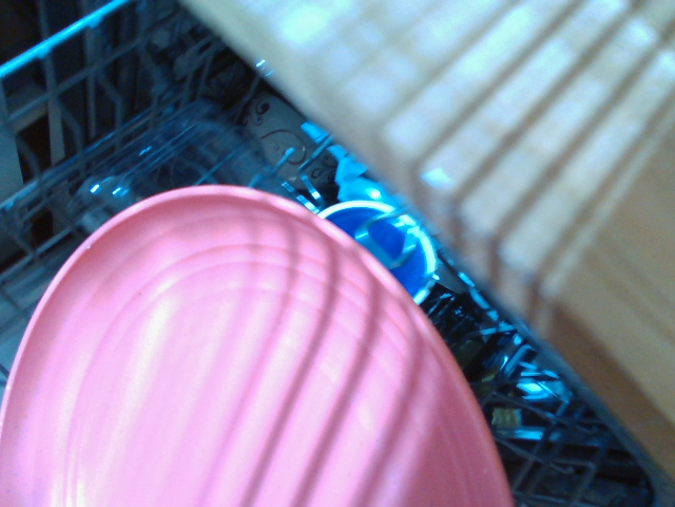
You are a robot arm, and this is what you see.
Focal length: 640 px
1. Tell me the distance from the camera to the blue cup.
Judging by eye, the blue cup is 41.1 centimeters from the camera.
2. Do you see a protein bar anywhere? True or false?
false
